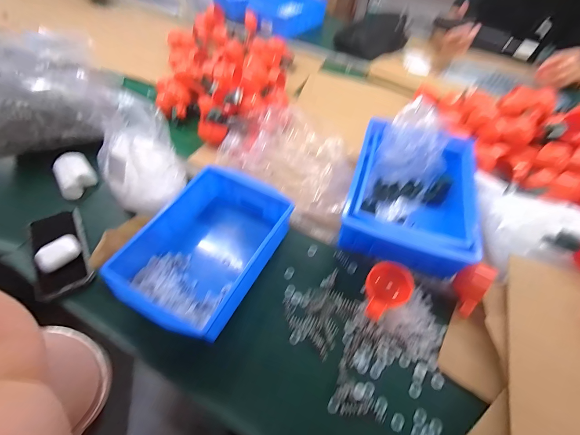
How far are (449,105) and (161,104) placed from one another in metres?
0.70

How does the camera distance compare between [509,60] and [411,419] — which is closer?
[411,419]

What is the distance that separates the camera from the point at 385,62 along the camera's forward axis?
33.80 inches

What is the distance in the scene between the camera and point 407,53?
2.968 feet

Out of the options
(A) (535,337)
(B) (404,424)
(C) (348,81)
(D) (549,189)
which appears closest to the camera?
(B) (404,424)

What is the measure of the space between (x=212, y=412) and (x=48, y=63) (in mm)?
708

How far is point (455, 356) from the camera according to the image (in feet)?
1.26

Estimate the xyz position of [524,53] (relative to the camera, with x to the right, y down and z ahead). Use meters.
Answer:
(0.616, -0.429, 0.745)

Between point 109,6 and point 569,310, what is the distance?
1.60m

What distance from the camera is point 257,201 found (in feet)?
1.66

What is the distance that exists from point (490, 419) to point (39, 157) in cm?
83.6

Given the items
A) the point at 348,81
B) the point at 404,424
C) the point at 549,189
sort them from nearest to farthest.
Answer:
the point at 404,424, the point at 549,189, the point at 348,81

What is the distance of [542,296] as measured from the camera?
40.4 centimetres

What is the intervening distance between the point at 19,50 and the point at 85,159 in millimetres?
319

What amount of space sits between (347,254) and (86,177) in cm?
50.7

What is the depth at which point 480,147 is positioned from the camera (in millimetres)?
581

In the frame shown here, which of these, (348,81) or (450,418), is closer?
(450,418)

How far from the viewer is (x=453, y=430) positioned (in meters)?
0.33

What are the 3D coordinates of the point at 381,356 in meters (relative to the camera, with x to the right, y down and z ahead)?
(0.128, 0.195, 0.382)

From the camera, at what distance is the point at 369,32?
85.1 centimetres

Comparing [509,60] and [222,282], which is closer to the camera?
[222,282]

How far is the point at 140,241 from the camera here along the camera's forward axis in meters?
0.40

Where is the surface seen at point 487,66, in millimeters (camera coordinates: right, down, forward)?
(596, -452, 854)
